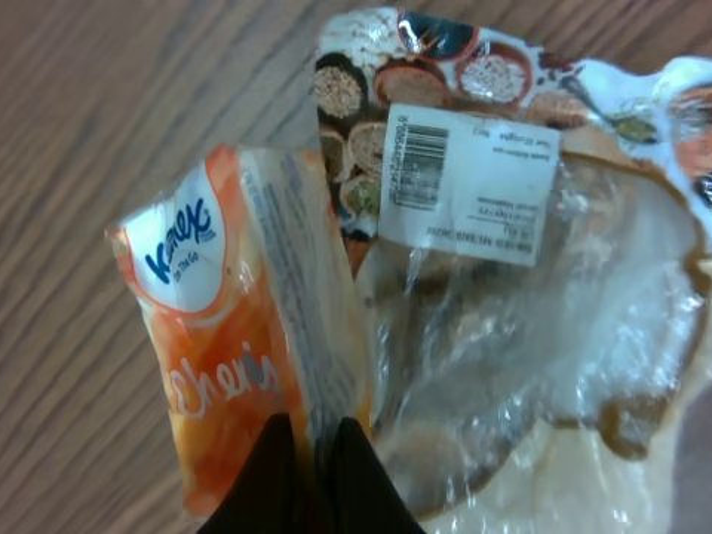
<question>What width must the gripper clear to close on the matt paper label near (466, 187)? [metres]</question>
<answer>0.048</answer>
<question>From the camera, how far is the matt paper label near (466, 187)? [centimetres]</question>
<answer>14.0</answer>
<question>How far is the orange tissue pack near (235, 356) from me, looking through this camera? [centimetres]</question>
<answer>9.0</answer>
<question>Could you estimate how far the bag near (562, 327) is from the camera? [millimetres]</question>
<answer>152</answer>
